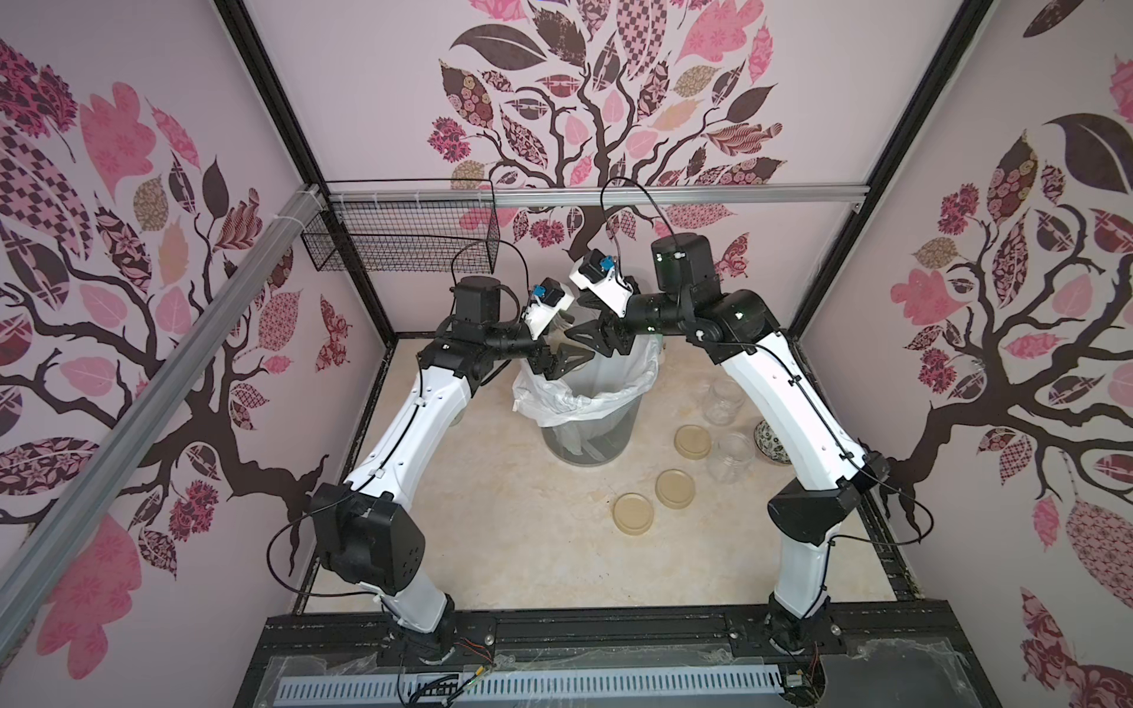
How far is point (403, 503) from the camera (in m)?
0.47
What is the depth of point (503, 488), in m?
0.94
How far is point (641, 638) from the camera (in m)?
0.77
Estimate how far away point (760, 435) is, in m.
1.00
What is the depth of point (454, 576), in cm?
84.5
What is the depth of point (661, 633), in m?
0.77
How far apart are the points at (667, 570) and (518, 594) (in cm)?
29.2
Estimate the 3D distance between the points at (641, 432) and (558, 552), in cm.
33.4
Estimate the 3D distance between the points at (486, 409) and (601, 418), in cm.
39.1
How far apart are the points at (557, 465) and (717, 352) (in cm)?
56.4
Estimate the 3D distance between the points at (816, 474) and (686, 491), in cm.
47.8
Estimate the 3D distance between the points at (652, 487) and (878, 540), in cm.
47.4
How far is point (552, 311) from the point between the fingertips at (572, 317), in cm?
3.7
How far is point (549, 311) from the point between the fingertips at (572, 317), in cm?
4.0
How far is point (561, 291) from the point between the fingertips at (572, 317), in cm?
5.0
